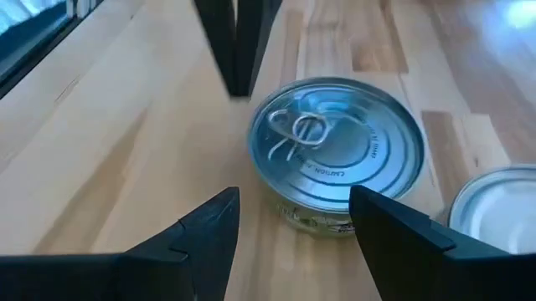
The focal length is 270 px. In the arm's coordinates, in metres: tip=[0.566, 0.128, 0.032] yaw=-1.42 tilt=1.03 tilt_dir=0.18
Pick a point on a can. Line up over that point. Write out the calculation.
Can: pixel (494, 205)
Spot straight below the gripper: (298, 226)
Offset right in the picture ≈ 0.074 m
Offset up in the picture ≈ -0.006 m, after correcting for the viewing angle (in raw pixels, the point is above the landing spot)
Picture right, in the arm's axes = (cos(yaw), sin(yaw)) = (cos(-1.42), sin(-1.42)) = (0.150, -0.989)
Picture up, in the arm's axes = (-sin(yaw), cos(yaw)) = (0.989, 0.150)
Move = offset right × picture right + offset up × picture up = 0.074 × (0.150, -0.989) + (-0.006) × (0.989, 0.150) = (0.005, -0.074) m
Target = tip + move = (0.566, 0.128) + (0.005, -0.074) = (0.571, 0.054) m
Distance to move = √(0.005² + (-0.074)²) = 0.074 m
Lined up before the move (within 0.02 m)? 0.074 ≥ 0.02, so no
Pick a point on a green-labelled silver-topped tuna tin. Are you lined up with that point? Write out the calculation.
Green-labelled silver-topped tuna tin: pixel (336, 139)
Spot straight below the gripper: (298, 226)
Offset right in the picture ≈ 0.022 m
Offset up in the picture ≈ 0.040 m
Picture right, in the arm's axes = (cos(yaw), sin(yaw)) = (cos(-1.42), sin(-1.42)) = (0.150, -0.989)
Picture up, in the arm's axes = (-sin(yaw), cos(yaw)) = (0.989, 0.150)
Move = offset right × picture right + offset up × picture up = 0.022 × (0.150, -0.989) + 0.040 × (0.989, 0.150) = (0.043, -0.016) m
Target = tip + move = (0.566, 0.128) + (0.043, -0.016) = (0.609, 0.112) m
Distance to move = √(0.043² + (-0.016)²) = 0.046 m
Lined up (within 0.02 m)? 0.046 ≥ 0.02, so no
